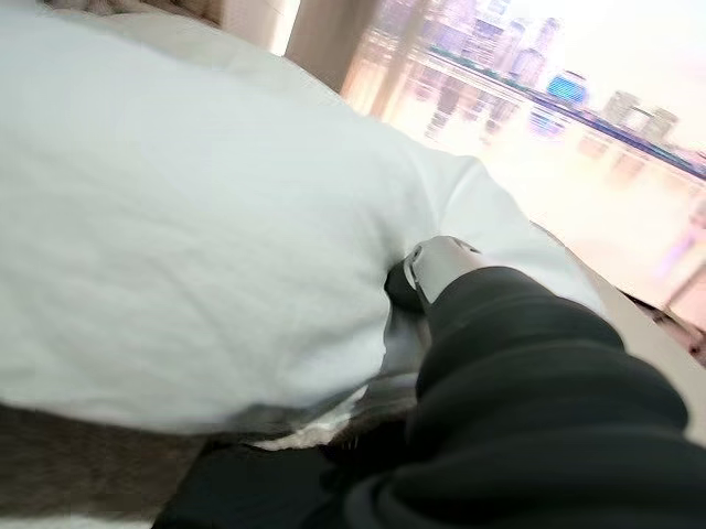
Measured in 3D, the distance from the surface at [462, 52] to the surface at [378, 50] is 586 millimeters.
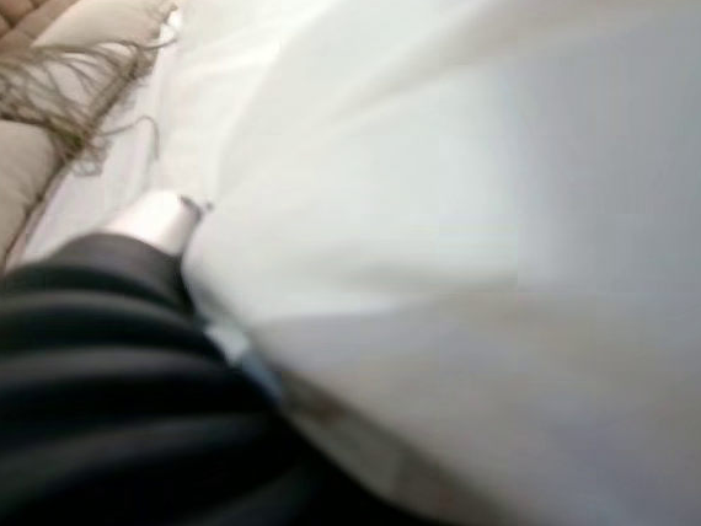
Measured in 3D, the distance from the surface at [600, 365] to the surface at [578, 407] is 8 millimeters.
